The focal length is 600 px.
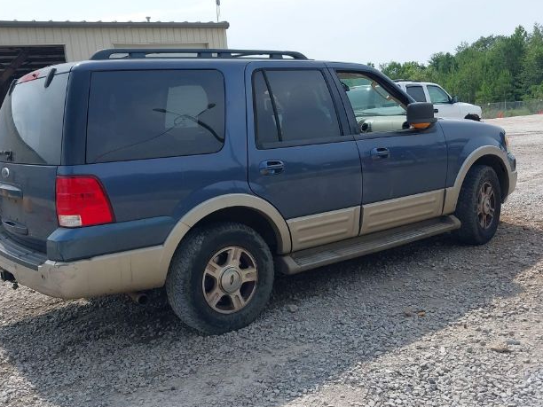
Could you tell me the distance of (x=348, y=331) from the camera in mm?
4359

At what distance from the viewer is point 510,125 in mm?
29387

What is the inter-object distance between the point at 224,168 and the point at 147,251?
0.84m

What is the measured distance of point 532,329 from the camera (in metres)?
4.21

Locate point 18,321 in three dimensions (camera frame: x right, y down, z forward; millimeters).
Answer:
(-2134, 994, 4940)

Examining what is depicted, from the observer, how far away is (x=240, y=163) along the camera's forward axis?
14.6 ft

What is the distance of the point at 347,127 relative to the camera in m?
5.18

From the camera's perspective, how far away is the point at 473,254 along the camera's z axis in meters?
6.07

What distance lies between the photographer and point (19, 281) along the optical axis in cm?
419

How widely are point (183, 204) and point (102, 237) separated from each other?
2.00 feet

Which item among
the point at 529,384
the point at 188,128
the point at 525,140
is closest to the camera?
the point at 529,384

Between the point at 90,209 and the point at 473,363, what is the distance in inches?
102

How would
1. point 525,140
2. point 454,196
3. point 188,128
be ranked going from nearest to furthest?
1. point 188,128
2. point 454,196
3. point 525,140

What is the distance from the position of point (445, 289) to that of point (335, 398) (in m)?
2.06

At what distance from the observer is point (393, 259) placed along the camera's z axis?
238 inches

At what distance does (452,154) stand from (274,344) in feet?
9.38

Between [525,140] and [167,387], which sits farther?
[525,140]

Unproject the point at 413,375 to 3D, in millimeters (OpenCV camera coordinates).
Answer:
(865, 1046, 3638)

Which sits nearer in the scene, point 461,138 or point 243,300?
point 243,300

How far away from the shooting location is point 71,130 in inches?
150

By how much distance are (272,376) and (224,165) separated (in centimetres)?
154

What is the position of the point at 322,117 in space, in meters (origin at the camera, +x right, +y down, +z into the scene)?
(0.43, -0.72, 5.07)
